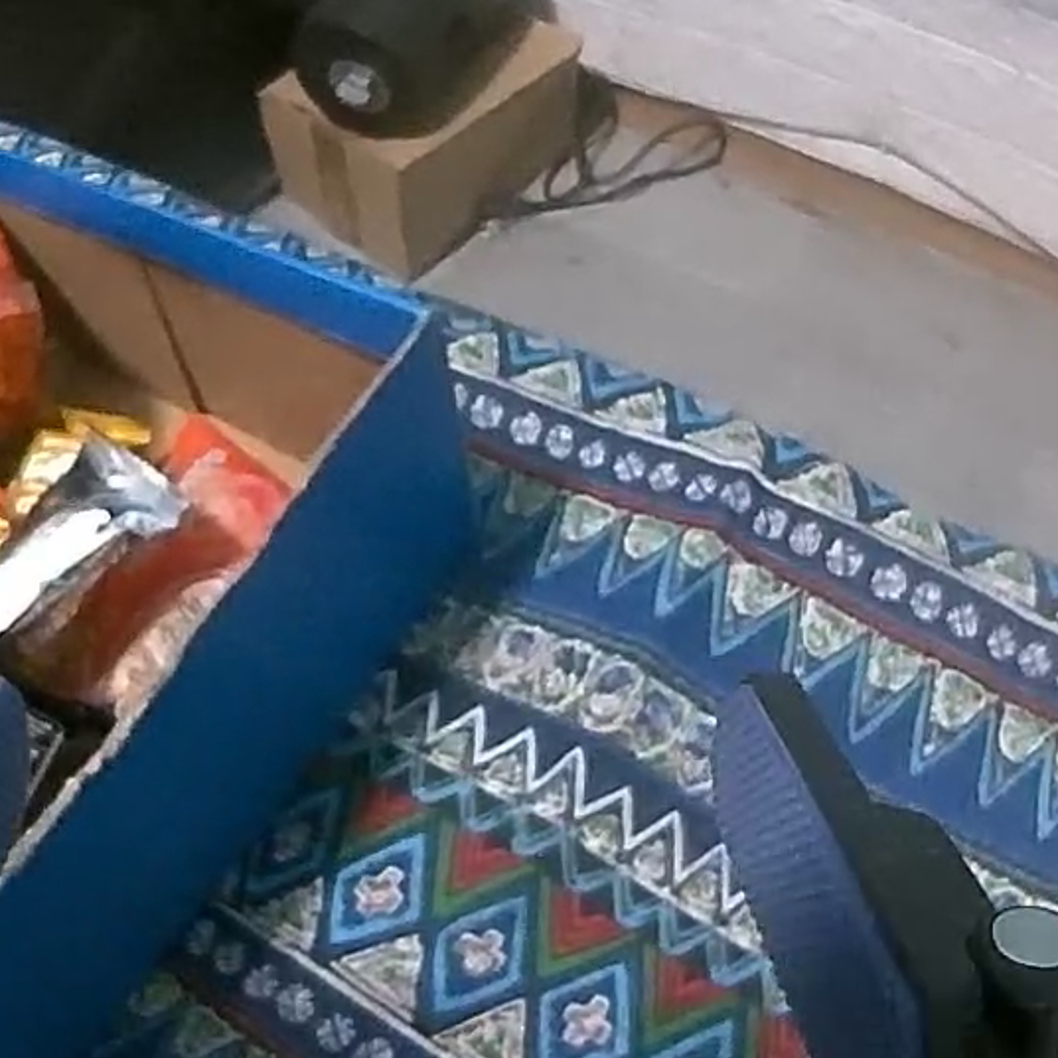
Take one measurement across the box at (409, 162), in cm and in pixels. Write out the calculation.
Physical span ≈ 26.2 cm
Opposite edges: (282, 188), (574, 129)
Apparent span = √((574 − 282)² + (188 − 129)²) = 298 px
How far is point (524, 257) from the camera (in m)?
1.00
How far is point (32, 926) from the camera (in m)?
0.26
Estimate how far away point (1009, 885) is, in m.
0.30
